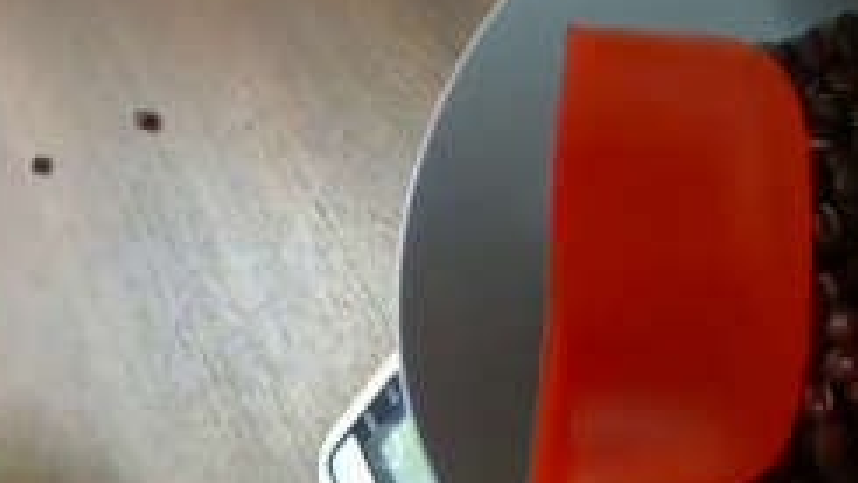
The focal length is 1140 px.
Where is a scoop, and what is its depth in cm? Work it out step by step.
Position in the image: (681, 152)
Endpoints: (546, 316), (807, 340)
Apparent size = sqrt((807 - 546)^2 + (340 - 316)^2) = 262 px
Physical size ≈ 2.6 cm
Distance from the camera = focal length * physical size / apparent size = 1140 * 2.6 / 262 = 11.3 cm
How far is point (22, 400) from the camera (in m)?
0.417
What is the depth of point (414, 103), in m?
0.326
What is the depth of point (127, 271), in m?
0.394
